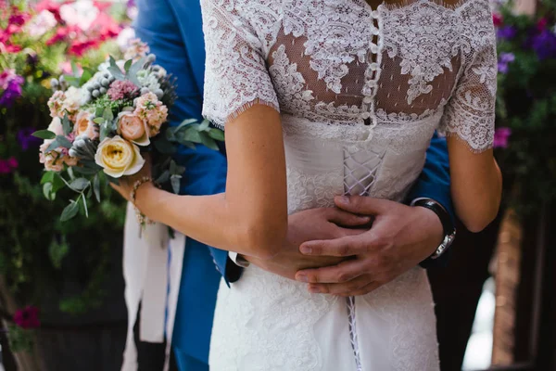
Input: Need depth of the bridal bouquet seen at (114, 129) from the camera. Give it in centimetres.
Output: about 122.3 cm
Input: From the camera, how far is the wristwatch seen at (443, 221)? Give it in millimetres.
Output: about 1205 mm
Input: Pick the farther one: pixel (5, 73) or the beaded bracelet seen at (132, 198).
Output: pixel (5, 73)
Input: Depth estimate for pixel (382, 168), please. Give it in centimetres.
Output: about 114.8 cm
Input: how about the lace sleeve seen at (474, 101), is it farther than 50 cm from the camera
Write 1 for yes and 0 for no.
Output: 1
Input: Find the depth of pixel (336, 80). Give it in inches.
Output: about 40.9 in
